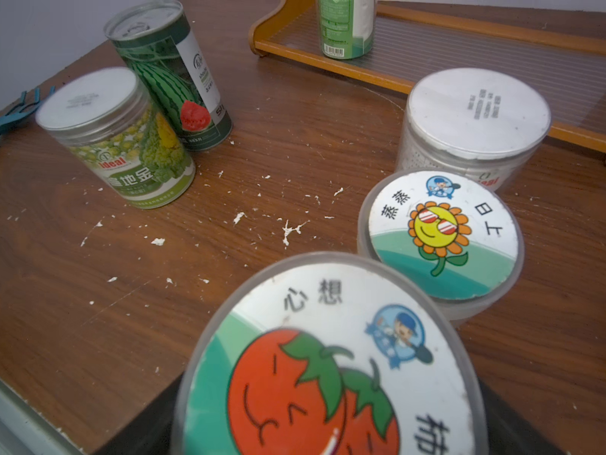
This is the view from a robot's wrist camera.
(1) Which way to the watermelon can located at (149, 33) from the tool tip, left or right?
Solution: Left for the watermelon can located at (149, 33).
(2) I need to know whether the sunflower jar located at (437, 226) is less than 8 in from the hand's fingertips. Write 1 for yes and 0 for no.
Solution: 1
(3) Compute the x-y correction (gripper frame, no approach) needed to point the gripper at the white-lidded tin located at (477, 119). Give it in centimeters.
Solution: It's 10.3 cm to the right and 7.4 cm up in the gripper's frame.
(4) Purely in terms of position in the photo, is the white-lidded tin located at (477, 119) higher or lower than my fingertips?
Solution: In the photo, the white-lidded tin located at (477, 119) appears higher than the fingertips.
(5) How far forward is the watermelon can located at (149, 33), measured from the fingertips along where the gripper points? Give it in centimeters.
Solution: Roughly 21.5 cm ahead of the tips.
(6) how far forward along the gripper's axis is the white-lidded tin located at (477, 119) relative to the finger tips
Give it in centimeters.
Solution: About 11.5 cm along the axis.
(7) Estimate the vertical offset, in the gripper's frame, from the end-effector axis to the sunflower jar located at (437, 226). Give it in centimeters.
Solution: The TCP, moving up or down in the gripper frame to center on the sunflower jar located at (437, 226), needs to go 2.5 cm up.
